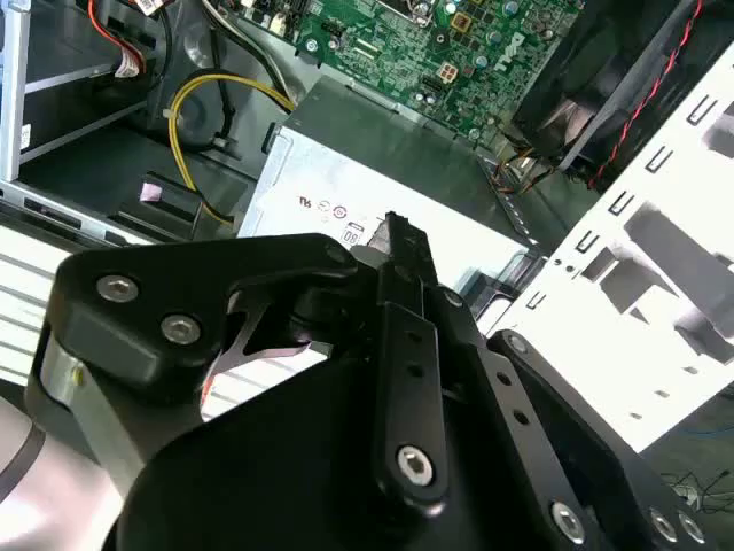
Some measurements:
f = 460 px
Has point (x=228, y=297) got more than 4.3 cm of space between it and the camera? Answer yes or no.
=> yes
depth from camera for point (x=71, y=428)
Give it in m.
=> Its depth is about 0.083 m.
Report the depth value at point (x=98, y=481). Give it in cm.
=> 40.6 cm from the camera.
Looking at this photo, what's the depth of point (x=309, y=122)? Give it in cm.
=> Maybe 22.2 cm.
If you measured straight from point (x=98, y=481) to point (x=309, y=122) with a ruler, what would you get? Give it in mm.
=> approx 385 mm
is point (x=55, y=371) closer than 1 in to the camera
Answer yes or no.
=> no
